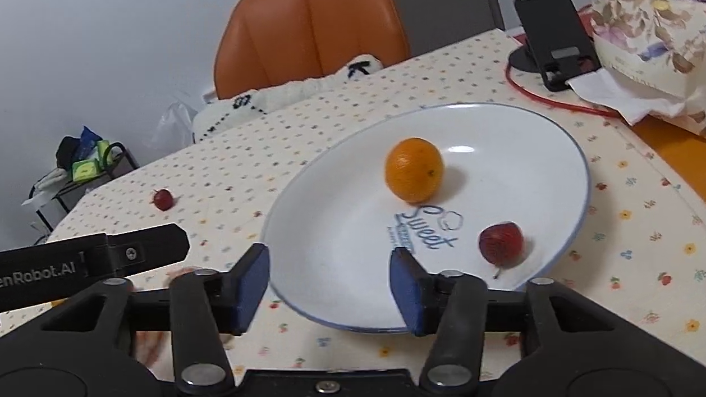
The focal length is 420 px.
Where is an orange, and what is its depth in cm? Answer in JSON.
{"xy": [413, 167], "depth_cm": 27.3}
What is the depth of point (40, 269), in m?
0.116
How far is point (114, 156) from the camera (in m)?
1.808
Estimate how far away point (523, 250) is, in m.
0.204
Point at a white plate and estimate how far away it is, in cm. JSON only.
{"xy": [332, 230], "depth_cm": 29.2}
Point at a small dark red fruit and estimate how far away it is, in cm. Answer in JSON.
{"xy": [500, 243], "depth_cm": 20.0}
